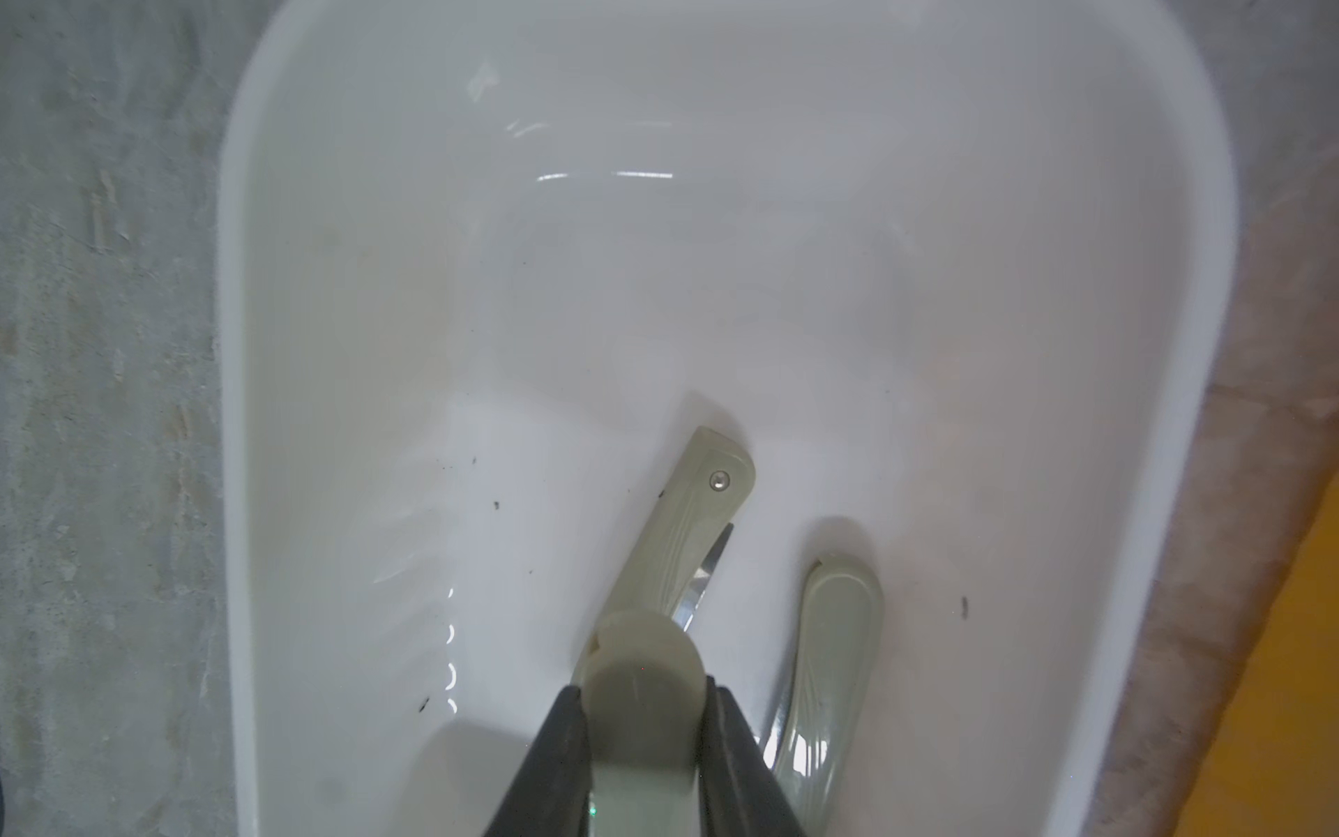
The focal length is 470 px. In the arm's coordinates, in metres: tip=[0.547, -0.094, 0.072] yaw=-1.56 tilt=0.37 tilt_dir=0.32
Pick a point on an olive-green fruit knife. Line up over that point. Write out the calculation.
Olive-green fruit knife: at (640, 689)
Spot straight below the gripper: (653, 703)
Offset right in the picture ≈ 0.000 m
Offset up in the picture ≈ 0.012 m
Picture right, in the arm's axes = (cos(yaw), sin(yaw)) = (cos(-1.56), sin(-1.56)) = (0.011, -1.000)
Picture up, in the arm's axes = (-sin(yaw), cos(yaw)) = (1.000, 0.011)
Move = offset right * picture right + offset up * picture up = 0.000 * (0.011, -1.000) + 0.012 * (1.000, 0.011) = (0.012, 0.000) m
Target = tip + move = (0.547, -0.094) + (0.012, 0.000) = (0.559, -0.094) m
Distance to move = sqrt(0.012^2 + 0.000^2) = 0.012 m
Lined up to begin with (within 0.02 m)? 0.012 < 0.02, so yes
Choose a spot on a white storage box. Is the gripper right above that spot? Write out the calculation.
White storage box: at (238, 436)
Spot straight below the gripper: (653, 703)
Offset right in the picture ≈ -0.079 m
Offset up in the picture ≈ 0.051 m
Picture right, in the arm's axes = (cos(yaw), sin(yaw)) = (cos(-1.56), sin(-1.56)) = (0.011, -1.000)
Picture up, in the arm's axes = (-sin(yaw), cos(yaw)) = (1.000, 0.011)
Move = offset right * picture right + offset up * picture up = -0.079 * (0.011, -1.000) + 0.051 * (1.000, 0.011) = (0.050, 0.080) m
Target = tip + move = (0.547, -0.094) + (0.050, 0.080) = (0.597, -0.014) m
Distance to move = sqrt(0.050^2 + 0.080^2) = 0.094 m
Lined up (within 0.02 m)? 0.094 >= 0.02, so no
